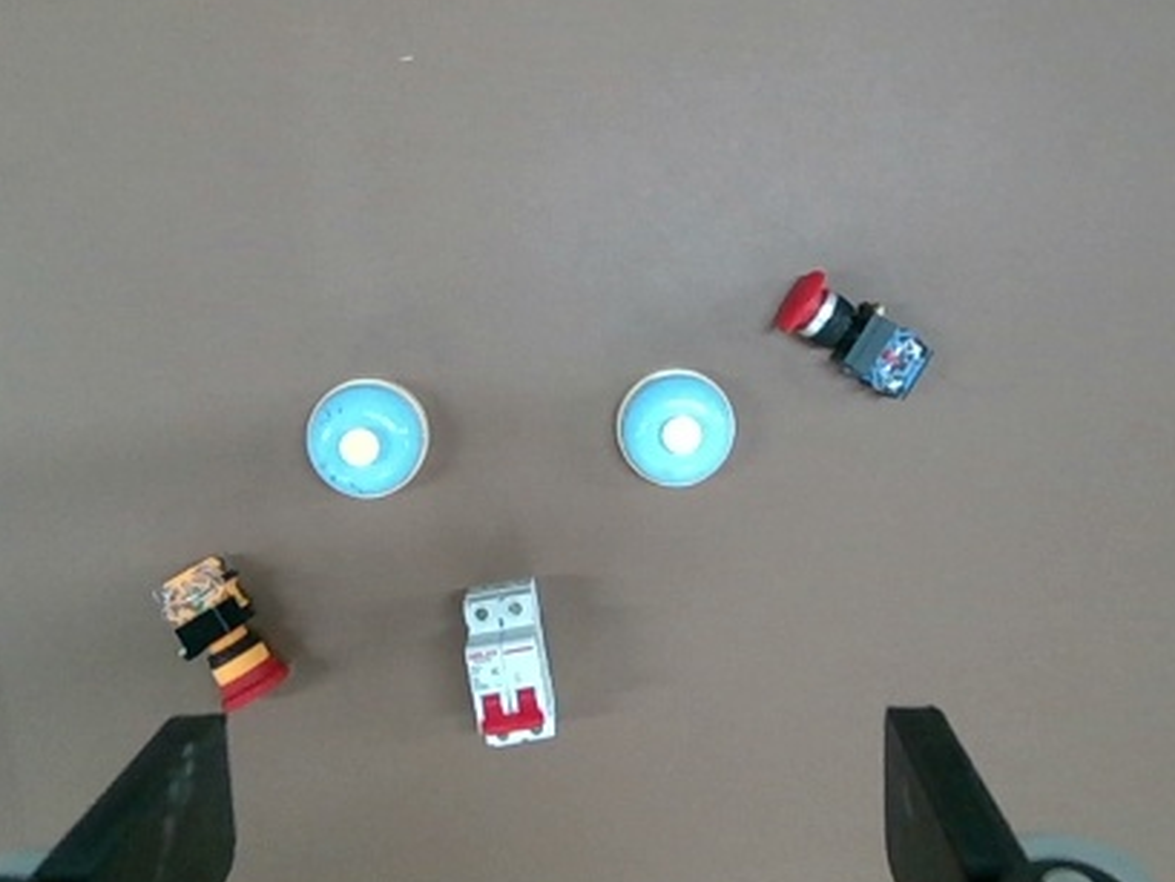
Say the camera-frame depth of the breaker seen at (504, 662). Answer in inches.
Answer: 21.6 in
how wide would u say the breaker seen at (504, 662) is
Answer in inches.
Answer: 1.6 in
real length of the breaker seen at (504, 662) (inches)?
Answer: 3.0 in
